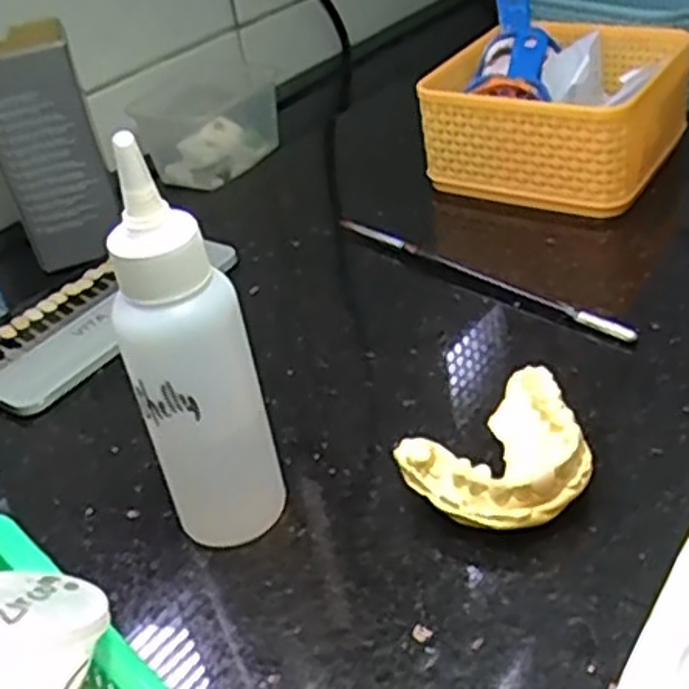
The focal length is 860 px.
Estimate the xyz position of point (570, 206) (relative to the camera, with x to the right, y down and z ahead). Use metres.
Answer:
(0.126, -0.077, 0.470)

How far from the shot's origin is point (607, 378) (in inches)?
14.18

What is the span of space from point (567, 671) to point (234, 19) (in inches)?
23.57

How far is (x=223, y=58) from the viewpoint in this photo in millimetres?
713

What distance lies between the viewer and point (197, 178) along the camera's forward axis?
1.993ft

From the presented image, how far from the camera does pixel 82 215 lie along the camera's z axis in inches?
20.81

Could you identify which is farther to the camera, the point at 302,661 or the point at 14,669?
the point at 302,661

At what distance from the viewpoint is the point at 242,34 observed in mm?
720

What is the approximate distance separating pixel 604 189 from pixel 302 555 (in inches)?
10.30

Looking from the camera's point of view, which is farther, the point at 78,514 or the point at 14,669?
the point at 78,514

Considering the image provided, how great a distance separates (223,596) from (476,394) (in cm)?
13.1

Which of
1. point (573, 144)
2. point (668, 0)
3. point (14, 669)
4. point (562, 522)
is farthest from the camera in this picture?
point (668, 0)

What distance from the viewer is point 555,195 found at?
1.547 ft

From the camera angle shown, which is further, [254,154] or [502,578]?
[254,154]

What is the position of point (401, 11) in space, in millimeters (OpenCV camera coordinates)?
(80, -466, 1176)

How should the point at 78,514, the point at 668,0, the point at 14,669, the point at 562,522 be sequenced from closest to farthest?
1. the point at 14,669
2. the point at 562,522
3. the point at 78,514
4. the point at 668,0

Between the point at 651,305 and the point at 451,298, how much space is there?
0.095 m

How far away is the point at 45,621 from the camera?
211mm

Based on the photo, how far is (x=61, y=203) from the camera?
0.519 m

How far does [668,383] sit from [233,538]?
185 mm

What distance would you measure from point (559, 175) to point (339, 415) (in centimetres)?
19.5

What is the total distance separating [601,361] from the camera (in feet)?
1.217

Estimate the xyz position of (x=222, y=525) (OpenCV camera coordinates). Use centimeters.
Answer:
(-4.3, 6.4, 31.3)
